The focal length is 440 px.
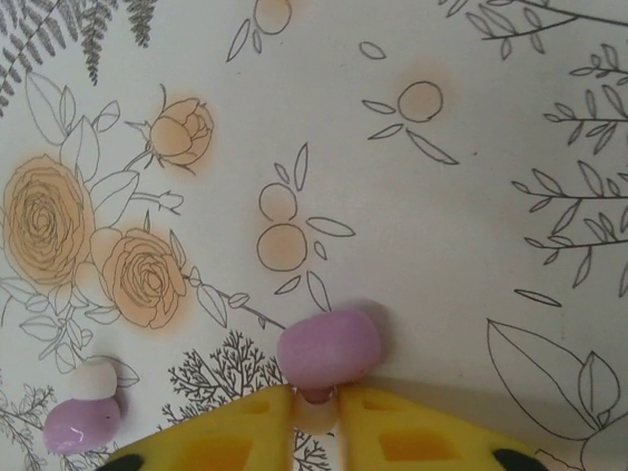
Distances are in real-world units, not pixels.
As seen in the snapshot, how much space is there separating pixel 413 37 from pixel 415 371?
0.218 feet

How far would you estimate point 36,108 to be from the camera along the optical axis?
12.8 centimetres

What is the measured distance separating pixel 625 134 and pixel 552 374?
4.4 cm

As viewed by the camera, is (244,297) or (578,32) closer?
(578,32)

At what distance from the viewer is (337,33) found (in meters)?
0.09

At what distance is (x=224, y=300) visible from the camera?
10.6 cm

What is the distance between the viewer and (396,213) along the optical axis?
88 millimetres

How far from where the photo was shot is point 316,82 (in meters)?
0.09

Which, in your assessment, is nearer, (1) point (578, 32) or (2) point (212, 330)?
(1) point (578, 32)

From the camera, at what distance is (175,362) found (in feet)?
0.37

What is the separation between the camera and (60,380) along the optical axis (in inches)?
5.19

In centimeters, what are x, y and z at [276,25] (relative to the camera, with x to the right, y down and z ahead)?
(-0.8, -4.6, 9.6)

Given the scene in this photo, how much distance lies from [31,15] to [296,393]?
0.428 feet

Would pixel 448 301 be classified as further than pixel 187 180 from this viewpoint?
No

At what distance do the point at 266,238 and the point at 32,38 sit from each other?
96 mm

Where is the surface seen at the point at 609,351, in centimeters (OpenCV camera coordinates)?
(5.2, 2.0, 7.5)

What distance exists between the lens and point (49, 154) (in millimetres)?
127

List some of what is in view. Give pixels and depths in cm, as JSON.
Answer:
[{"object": "cloth", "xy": [486, 196], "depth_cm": 8.1}, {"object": "lilac bud", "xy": [331, 347], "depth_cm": 8.7}]
